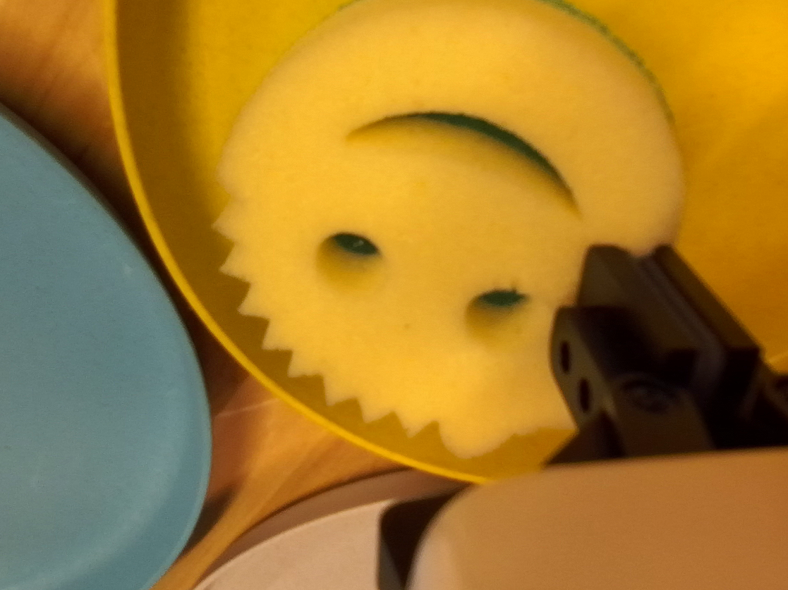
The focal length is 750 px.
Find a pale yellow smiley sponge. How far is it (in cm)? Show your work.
Pixel: (452, 152)
Edges: (251, 97), (578, 274)
Span in the image = √((578 − 251)² + (274 − 97)²) = 372 px
Actual span ≈ 7.7 cm
Distance from the camera = focal length × actual span ÷ span in the image = 750 × 7.7 ÷ 372 = 15.5 cm
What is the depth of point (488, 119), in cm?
14.3
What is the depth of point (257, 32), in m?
0.17
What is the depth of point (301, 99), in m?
0.15
